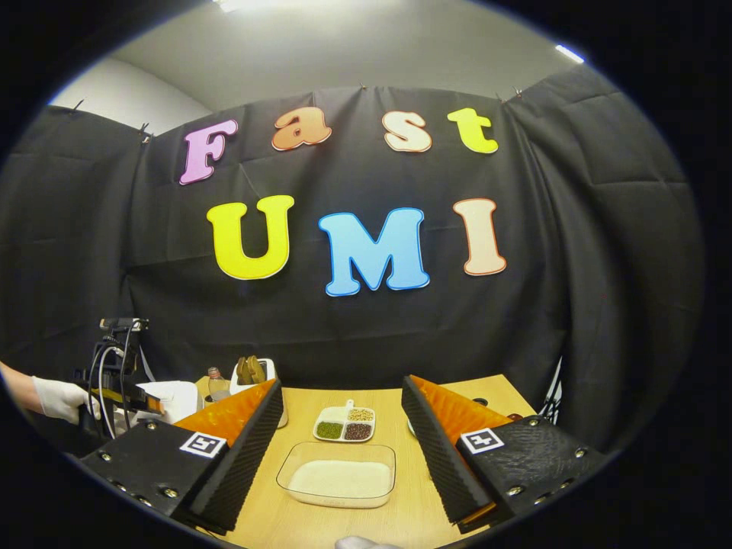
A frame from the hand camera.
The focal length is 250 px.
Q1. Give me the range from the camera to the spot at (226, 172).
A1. approx. 28.6 in

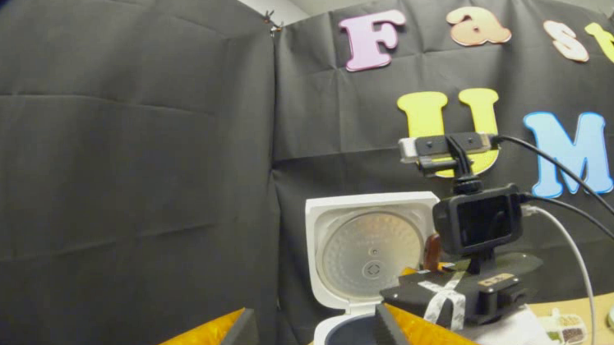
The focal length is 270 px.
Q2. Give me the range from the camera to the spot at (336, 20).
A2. approx. 42.7 in

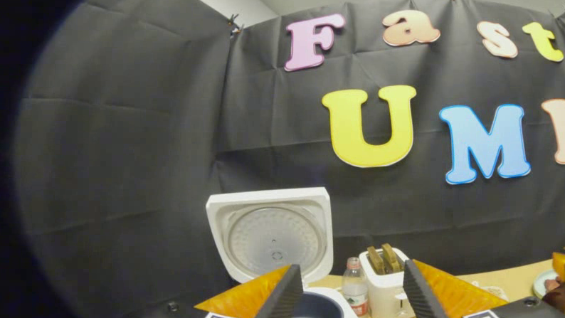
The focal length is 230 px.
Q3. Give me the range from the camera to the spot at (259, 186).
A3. approx. 38.1 in

